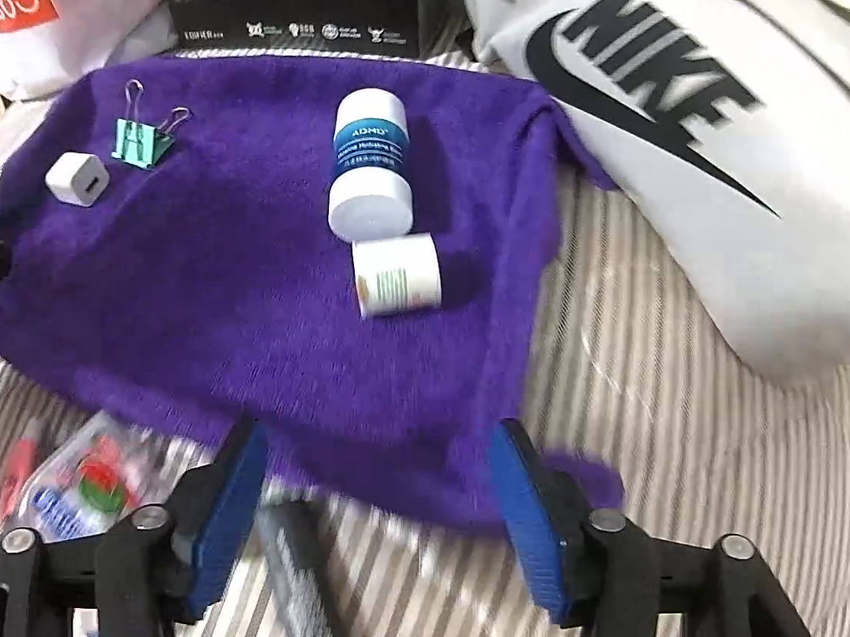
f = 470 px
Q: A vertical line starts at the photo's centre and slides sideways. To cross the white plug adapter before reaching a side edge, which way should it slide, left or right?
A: Left.
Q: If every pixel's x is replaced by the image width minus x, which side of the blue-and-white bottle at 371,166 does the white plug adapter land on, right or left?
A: Right.
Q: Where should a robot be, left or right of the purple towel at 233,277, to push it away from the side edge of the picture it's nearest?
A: Left.
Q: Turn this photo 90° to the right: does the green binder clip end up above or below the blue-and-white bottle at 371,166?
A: Above.
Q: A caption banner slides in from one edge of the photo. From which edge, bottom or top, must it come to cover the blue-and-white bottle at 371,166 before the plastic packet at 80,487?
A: Top.
